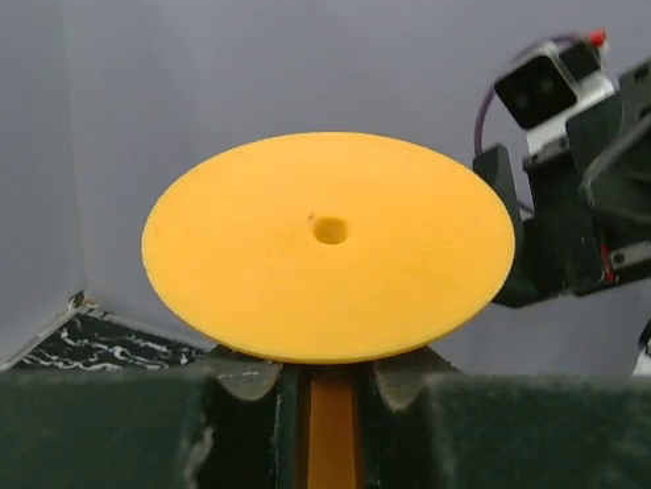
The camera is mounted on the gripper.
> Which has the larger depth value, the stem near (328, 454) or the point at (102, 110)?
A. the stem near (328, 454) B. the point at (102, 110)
B
